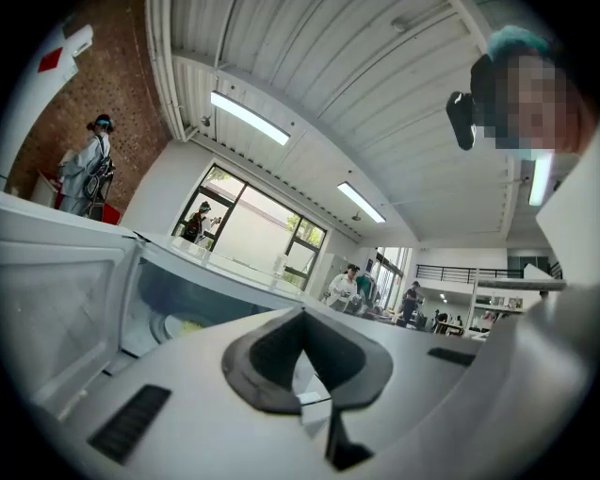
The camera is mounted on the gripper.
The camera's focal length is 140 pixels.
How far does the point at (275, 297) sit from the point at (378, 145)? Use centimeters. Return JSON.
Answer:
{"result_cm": 199}
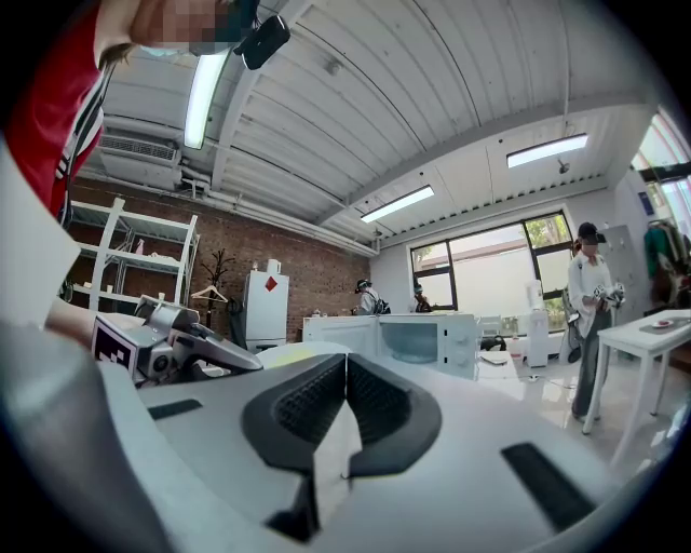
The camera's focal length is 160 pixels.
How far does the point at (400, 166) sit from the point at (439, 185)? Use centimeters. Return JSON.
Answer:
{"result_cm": 77}
